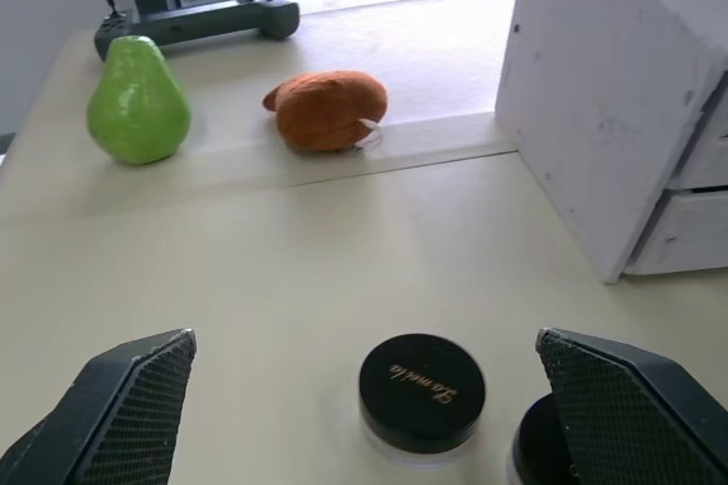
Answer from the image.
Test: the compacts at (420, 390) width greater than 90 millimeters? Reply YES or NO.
NO
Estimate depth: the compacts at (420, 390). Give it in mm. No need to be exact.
203
